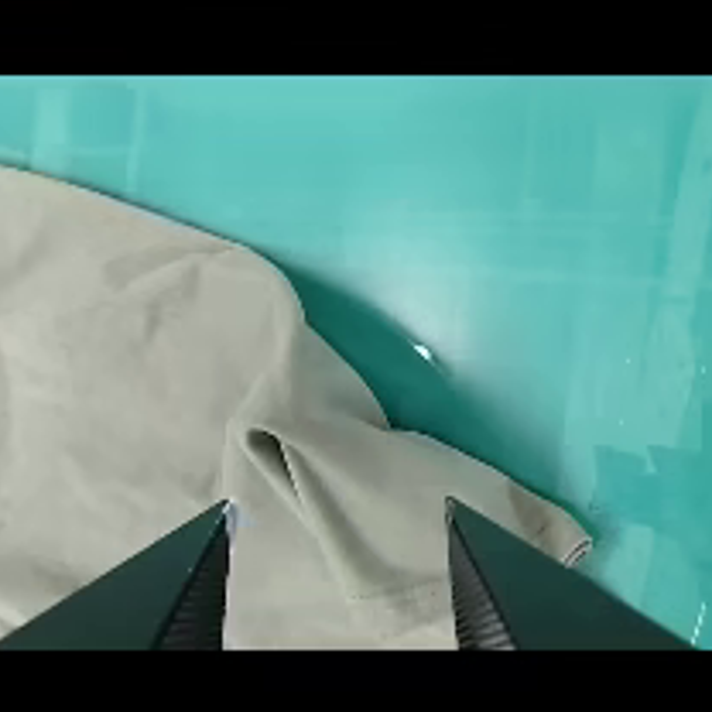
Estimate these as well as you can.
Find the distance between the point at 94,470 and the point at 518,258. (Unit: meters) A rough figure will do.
0.29 metres.
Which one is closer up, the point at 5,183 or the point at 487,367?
The point at 487,367.
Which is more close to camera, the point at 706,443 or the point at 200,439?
The point at 706,443.
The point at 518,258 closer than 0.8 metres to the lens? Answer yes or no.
Yes.
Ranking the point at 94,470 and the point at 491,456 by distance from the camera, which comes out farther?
The point at 94,470.
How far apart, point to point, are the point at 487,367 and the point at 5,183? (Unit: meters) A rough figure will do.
0.34 metres.
